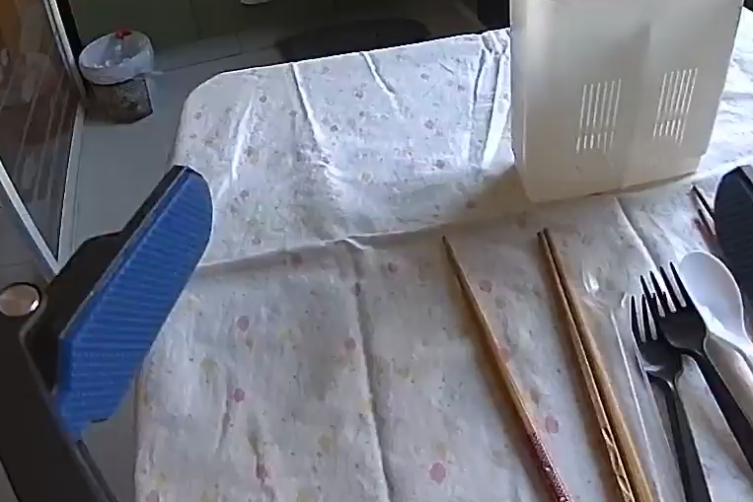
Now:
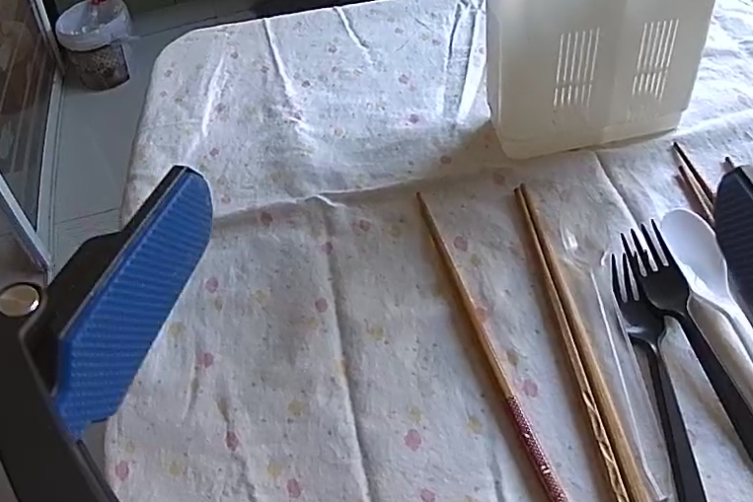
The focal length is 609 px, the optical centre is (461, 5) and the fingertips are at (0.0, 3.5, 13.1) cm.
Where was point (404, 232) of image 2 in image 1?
[430, 275]
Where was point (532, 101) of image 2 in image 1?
[555, 148]
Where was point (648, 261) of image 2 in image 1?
[667, 303]
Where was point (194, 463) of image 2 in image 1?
[225, 494]
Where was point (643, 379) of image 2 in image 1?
[661, 416]
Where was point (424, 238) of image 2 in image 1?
[450, 280]
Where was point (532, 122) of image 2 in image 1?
[555, 168]
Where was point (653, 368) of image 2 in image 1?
[670, 405]
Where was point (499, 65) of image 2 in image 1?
[524, 114]
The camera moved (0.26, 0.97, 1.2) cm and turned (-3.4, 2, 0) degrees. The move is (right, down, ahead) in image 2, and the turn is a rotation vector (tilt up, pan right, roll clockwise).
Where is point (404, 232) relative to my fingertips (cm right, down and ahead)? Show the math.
Match in image 1: (430, 275)
Lens distortion: too large to triangulate
Depth by eye ~ 33.8 cm
Right of the camera ~ -3.3 cm
Down from the camera ~ 13.3 cm
Offset = (right, down, depth) - fingertips = (-3.3, 13.3, 33.8) - (0.0, 3.5, 13.1) = (-3.3, 9.8, 20.7) cm
Between the fingers? no
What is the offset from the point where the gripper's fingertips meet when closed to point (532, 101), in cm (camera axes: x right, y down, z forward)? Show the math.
Match in image 1: (555, 148)
Lens distortion: small
With the camera's turn undone = (555, 148) rotated by (3.4, -2, 0) degrees = (532, 110)
Parallax in y = 110 - 101 = 9 px, too small to triangulate
Depth by eye ~ 36.6 cm
Right of the camera = (x - centre x) * depth / focal length = (532 - 461) * 36.6 / 609 = 4.3 cm
Down from the camera = (y - centre y) * depth / focal length = (101 - 5) * 36.6 / 609 = 5.8 cm
Offset = (right, down, depth) - fingertips = (4.3, 5.8, 36.6) - (0.0, 3.5, 13.1) = (4.3, 2.3, 23.5) cm
Between the fingers? no
